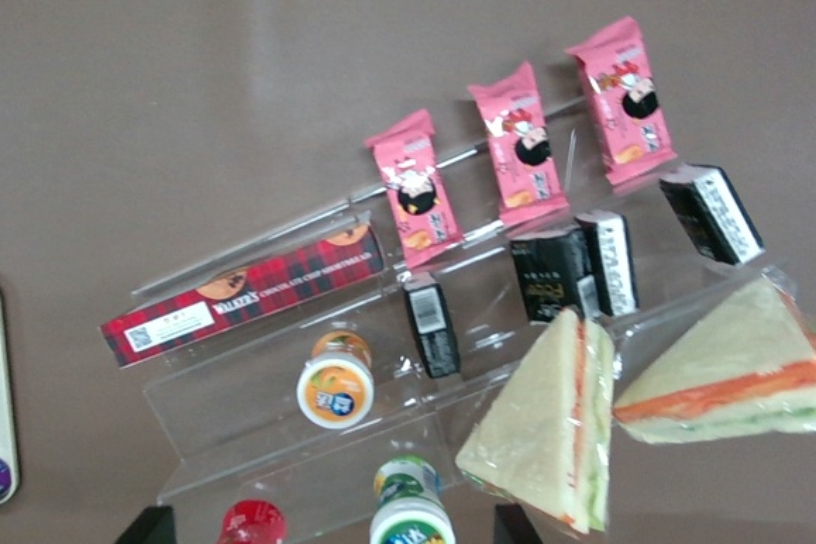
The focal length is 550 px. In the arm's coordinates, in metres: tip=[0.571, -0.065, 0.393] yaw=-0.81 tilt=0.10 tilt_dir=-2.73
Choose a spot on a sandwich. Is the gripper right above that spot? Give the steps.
Sandwich: pixel (739, 375)
Where the gripper would land: (378, 293)
Error right in the picture ≈ 0.229 m
Error up in the picture ≈ -0.025 m
Picture right, in the arm's axes = (cos(yaw), sin(yaw)) = (cos(-0.81), sin(-0.81)) = (0.689, -0.724)
Picture up, in the arm's axes = (-sin(yaw), cos(yaw)) = (0.724, 0.689)
Move = error right × picture right + error up × picture up = 0.229 × (0.689, -0.724) + (-0.025) × (0.724, 0.689) = (0.140, -0.183) m
Target = tip + move = (0.571, -0.065) + (0.140, -0.183) = (0.711, -0.248) m
Length of the move = √(0.140² + (-0.183)²) = 0.230 m
Lined up (within 0.02 m)? 0.230 ≥ 0.02, so no
